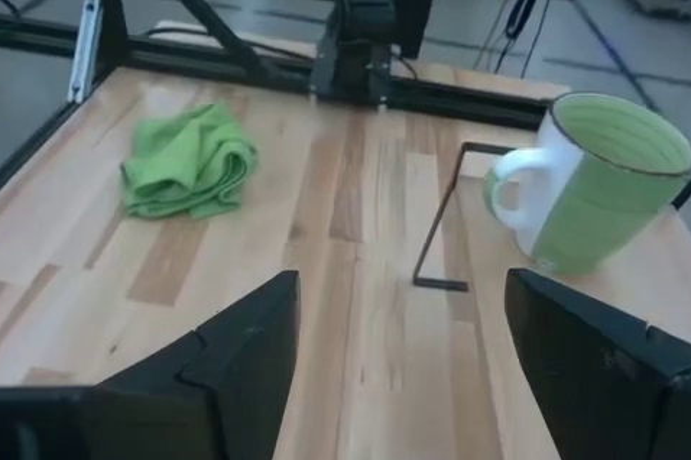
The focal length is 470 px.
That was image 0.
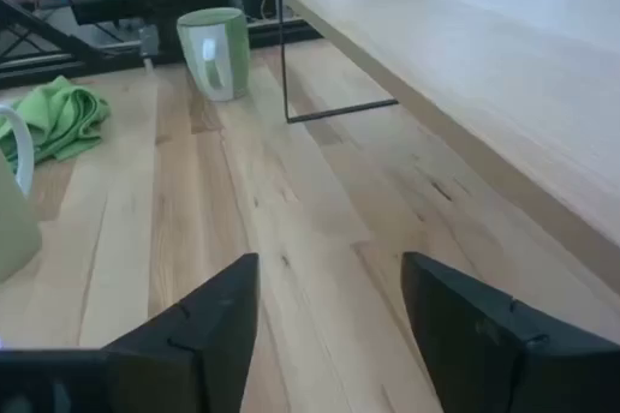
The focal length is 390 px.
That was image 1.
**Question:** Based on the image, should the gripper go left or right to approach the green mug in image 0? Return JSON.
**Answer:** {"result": "right"}

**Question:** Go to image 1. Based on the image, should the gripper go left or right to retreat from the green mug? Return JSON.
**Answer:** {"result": "right"}

